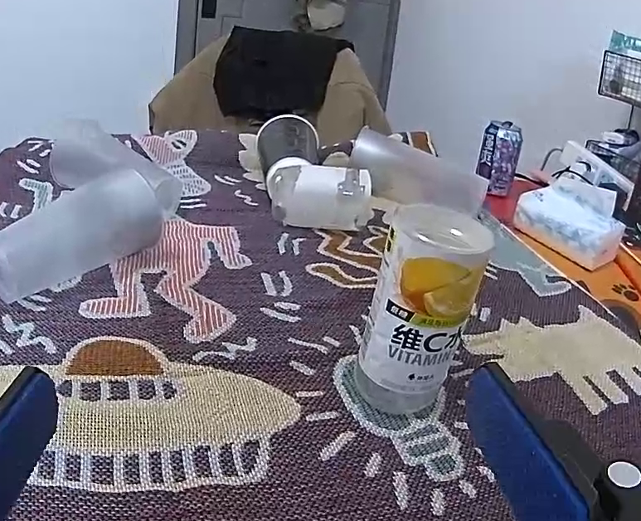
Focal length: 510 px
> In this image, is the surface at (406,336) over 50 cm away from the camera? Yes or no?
no
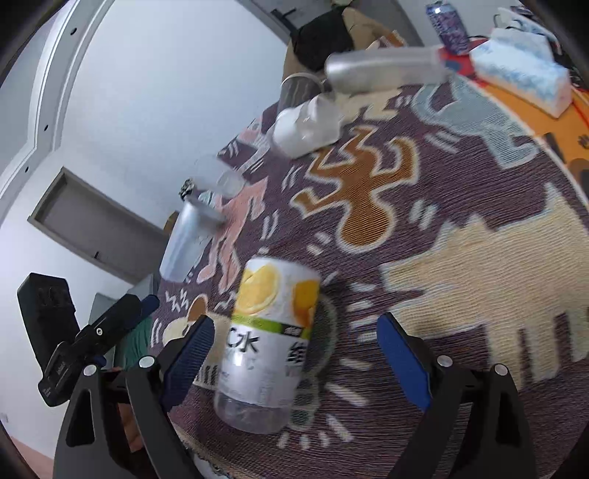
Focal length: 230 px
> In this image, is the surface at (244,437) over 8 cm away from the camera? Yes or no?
yes
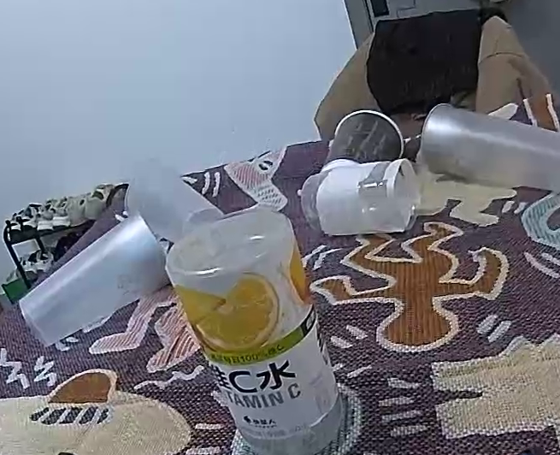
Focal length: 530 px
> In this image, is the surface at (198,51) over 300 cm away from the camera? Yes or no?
no
